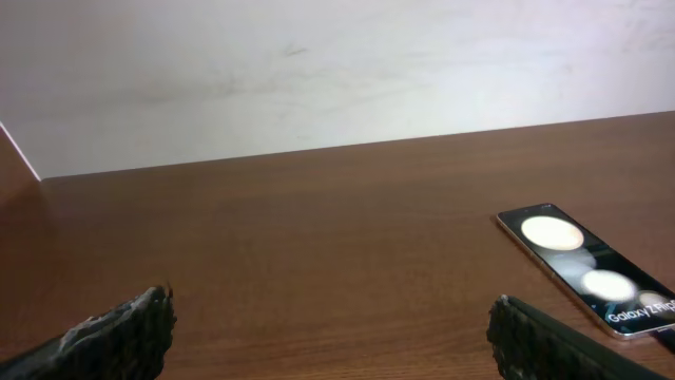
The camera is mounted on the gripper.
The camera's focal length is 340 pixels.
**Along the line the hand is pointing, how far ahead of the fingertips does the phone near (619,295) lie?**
The gripper's remaining advance to be level with the phone near (619,295) is 14.6 cm.

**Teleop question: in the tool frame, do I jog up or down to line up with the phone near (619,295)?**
To aim directly at the phone near (619,295), the end effector must shift, in its own frame, down.

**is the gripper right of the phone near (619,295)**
nope

